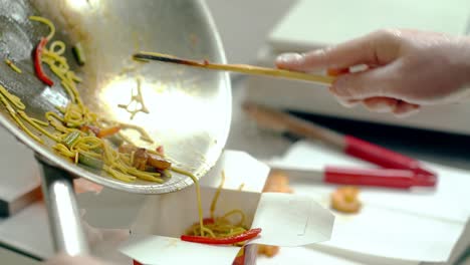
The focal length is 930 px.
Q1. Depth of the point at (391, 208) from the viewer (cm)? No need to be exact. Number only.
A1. 100

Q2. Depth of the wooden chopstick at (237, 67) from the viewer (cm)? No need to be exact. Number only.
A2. 87

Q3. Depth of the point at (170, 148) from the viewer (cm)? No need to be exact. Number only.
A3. 86

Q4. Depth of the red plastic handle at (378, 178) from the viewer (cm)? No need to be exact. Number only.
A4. 105

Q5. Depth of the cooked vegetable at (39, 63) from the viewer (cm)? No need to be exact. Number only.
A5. 83

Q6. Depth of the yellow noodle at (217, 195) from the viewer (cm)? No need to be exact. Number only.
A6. 86

